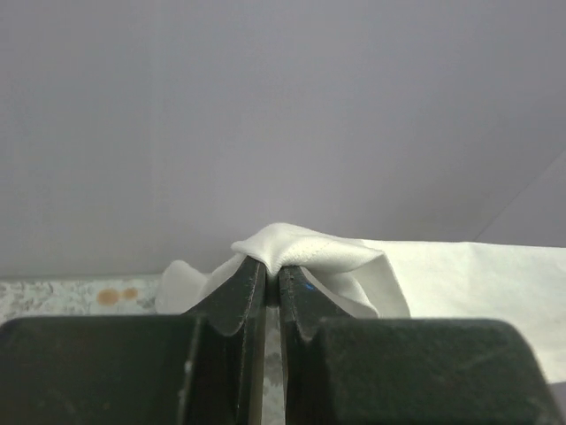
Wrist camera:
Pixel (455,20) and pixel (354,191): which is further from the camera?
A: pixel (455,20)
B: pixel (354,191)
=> B
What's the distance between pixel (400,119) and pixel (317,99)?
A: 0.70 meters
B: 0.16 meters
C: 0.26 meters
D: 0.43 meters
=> B
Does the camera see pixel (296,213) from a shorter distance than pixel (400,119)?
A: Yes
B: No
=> B
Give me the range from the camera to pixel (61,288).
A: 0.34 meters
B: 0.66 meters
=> B
